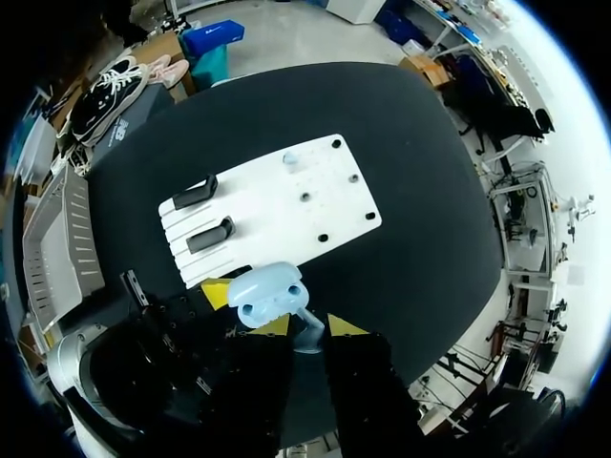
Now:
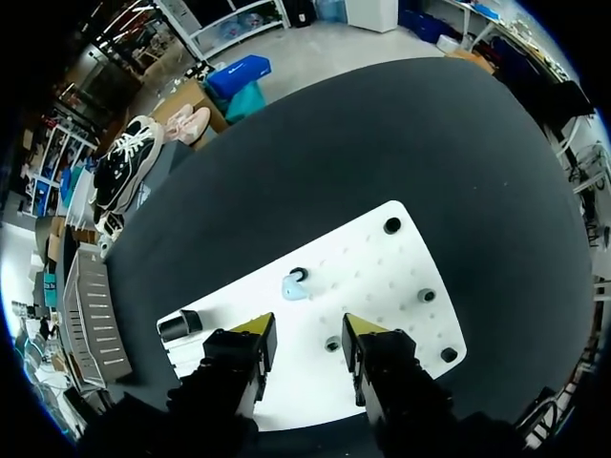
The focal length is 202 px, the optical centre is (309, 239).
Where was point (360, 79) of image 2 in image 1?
[330, 69]
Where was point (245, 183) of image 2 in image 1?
[252, 112]
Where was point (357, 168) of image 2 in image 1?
[319, 116]
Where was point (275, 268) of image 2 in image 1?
[272, 156]
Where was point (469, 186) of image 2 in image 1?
[381, 137]
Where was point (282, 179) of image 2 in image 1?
[276, 114]
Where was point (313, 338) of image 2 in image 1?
[292, 193]
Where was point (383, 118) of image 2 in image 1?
[338, 95]
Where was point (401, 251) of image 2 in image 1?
[340, 156]
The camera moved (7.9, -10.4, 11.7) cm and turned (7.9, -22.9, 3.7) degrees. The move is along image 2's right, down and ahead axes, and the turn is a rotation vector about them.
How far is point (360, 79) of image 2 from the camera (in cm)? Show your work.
Same point in image 1: (330, 69)
Lens distortion: too large to triangulate
Depth ≈ 19.3 cm
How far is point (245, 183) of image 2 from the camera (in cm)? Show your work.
Same point in image 1: (252, 112)
Lens distortion: too large to triangulate
Depth ≈ 19.2 cm
